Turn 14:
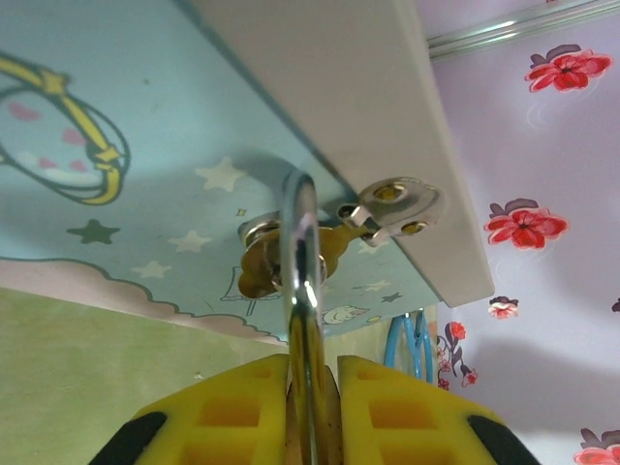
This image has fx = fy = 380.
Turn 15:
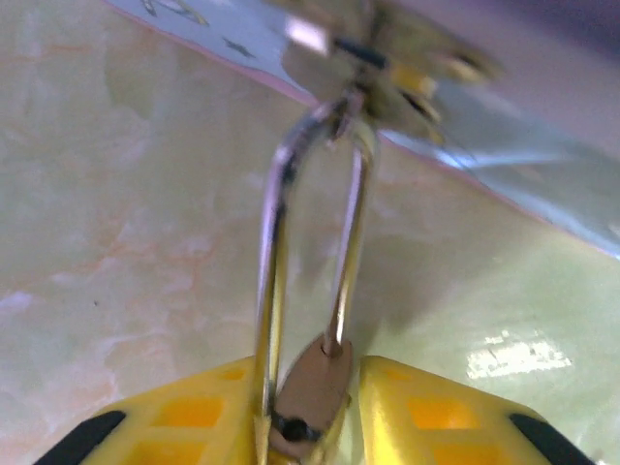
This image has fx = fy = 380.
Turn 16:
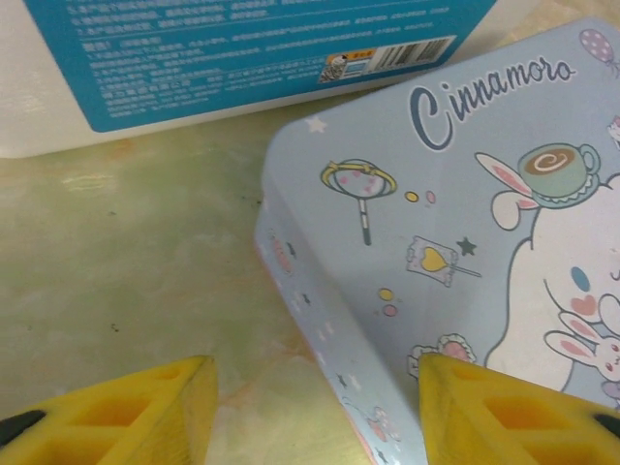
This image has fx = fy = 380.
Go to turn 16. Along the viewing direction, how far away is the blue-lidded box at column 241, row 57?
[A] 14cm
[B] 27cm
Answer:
A
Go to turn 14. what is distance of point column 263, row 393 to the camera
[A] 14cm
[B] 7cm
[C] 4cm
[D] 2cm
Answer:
B
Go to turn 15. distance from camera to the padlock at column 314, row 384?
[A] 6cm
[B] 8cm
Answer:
B
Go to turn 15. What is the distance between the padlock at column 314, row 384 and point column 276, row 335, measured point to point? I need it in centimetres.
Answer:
2cm
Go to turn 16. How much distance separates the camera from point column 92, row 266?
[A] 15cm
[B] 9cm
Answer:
A
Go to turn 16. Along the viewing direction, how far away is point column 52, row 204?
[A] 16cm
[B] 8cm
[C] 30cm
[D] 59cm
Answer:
A
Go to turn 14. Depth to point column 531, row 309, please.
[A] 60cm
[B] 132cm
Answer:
A
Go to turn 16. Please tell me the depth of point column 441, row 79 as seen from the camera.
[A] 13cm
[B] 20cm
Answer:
A
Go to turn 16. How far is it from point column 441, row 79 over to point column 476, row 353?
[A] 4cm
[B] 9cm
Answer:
B
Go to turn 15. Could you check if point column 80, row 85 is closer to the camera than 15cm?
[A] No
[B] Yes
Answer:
B
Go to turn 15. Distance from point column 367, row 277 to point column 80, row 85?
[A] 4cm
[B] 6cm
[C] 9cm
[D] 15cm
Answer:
C
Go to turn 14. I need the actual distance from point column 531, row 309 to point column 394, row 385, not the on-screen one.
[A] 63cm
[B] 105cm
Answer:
A
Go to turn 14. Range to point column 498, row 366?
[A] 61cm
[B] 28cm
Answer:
A
